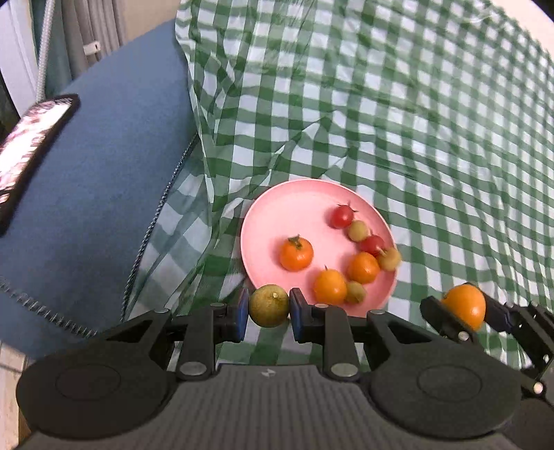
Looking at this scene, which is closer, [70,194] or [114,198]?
[70,194]

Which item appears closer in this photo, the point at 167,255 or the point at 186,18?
the point at 167,255

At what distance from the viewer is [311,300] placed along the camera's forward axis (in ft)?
0.913

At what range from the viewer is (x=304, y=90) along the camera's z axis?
1.457 feet

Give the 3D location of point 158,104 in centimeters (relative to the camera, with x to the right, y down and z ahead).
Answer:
(-12.5, -14.3, 24.5)

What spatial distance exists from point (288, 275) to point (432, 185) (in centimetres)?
33.8

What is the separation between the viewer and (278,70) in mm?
427

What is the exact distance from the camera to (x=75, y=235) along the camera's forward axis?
15.6 cm

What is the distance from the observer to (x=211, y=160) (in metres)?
0.312

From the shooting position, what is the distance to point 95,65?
23.9cm

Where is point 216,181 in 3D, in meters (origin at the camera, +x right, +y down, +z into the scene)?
(-0.071, -0.065, 0.331)

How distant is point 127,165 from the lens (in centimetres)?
21.0

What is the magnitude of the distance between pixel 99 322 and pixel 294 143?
0.357 m

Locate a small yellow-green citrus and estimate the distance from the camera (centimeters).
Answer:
(269,310), 13.1 centimeters

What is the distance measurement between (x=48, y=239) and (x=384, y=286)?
13.35 inches

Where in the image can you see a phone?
(31, 138)

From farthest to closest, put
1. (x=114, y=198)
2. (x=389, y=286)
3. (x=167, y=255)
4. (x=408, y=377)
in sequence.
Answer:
(x=389, y=286), (x=167, y=255), (x=114, y=198), (x=408, y=377)

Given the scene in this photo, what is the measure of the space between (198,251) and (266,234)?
0.274 feet

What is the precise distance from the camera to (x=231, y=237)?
0.301m
